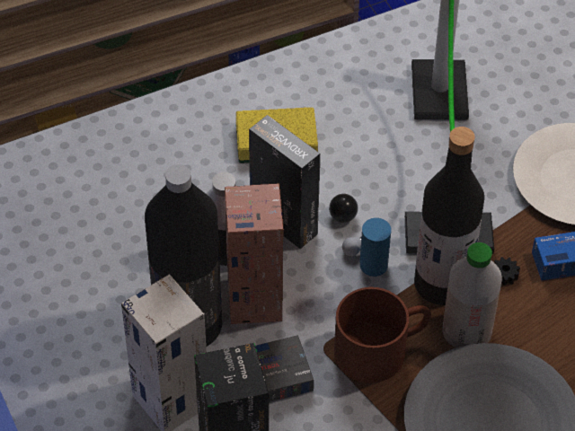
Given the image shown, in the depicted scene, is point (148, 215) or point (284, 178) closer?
point (148, 215)

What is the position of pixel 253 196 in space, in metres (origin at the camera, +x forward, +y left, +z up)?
(2.125, 0.042, 0.024)

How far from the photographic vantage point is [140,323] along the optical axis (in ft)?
6.559

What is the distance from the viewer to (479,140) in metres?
2.444

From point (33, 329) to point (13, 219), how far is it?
7.33 inches

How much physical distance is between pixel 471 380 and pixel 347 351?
0.548 ft

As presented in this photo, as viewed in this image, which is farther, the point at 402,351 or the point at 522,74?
the point at 522,74

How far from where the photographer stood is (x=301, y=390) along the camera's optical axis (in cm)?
217.8

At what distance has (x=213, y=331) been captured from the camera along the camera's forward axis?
2216 mm

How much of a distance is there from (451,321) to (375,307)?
10.0cm

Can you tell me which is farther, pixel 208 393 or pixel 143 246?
pixel 143 246

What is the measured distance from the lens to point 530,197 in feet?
7.746

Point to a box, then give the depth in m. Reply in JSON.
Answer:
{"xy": [285, 368], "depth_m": 2.177}

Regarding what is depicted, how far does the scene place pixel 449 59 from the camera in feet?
7.637

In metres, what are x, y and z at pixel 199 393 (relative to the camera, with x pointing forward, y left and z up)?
(2.032, 0.105, -0.211)

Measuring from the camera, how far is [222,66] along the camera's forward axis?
12.094ft

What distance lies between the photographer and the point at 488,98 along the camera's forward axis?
2492mm

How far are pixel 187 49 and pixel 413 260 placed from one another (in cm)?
132.0
